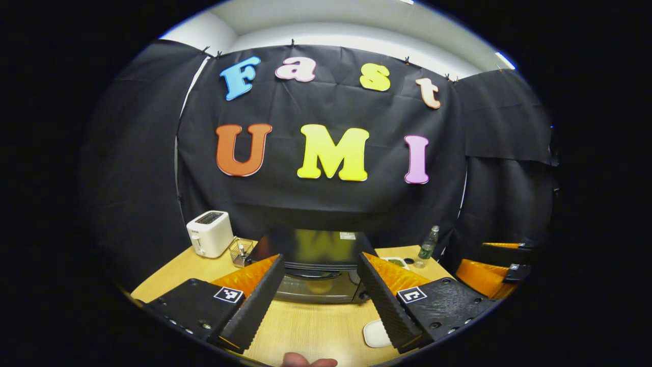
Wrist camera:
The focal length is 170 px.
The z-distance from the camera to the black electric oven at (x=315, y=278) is 282mm.
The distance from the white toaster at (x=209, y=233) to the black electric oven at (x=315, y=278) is 418mm.
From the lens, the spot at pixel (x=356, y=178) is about 754mm away.
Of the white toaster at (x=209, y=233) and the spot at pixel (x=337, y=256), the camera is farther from the white toaster at (x=209, y=233).
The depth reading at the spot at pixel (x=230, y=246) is 466mm.
